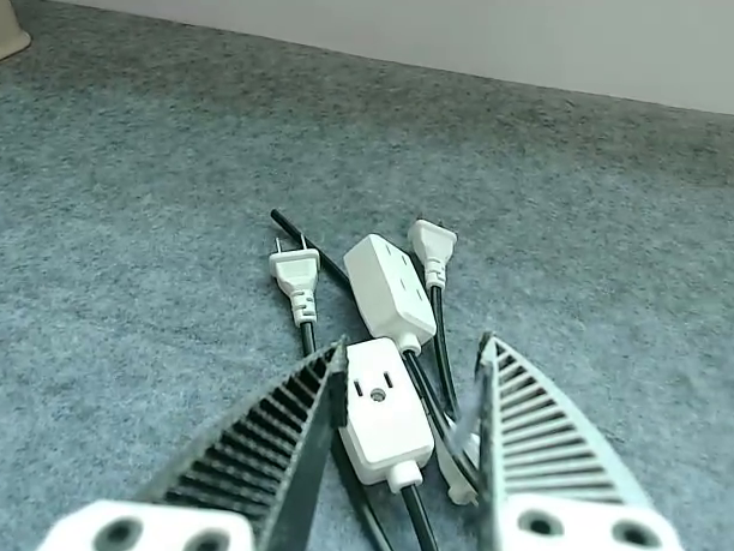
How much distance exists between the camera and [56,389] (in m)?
0.203

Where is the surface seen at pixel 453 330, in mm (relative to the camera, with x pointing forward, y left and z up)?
(238, -38, -24)

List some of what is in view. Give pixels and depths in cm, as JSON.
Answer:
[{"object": "white outlet socket", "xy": [380, 409], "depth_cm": 18.1}]

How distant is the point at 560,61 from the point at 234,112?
0.240 meters

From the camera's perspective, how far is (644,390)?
22.4 centimetres

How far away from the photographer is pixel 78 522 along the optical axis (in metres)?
0.074

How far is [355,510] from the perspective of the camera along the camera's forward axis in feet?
0.587

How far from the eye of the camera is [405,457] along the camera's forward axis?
17.3cm

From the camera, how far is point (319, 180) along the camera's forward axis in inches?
11.96

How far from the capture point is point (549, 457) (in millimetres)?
90

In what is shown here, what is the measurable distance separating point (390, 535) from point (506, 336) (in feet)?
0.330

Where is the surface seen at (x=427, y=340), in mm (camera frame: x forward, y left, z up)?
(217, -24, -26)

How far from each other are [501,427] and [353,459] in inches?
3.61

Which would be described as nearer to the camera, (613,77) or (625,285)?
(625,285)

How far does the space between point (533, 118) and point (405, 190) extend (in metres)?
0.127

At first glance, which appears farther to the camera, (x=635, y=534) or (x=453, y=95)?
(x=453, y=95)

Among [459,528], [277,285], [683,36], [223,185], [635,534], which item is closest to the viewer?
[635,534]

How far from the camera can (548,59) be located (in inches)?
15.77
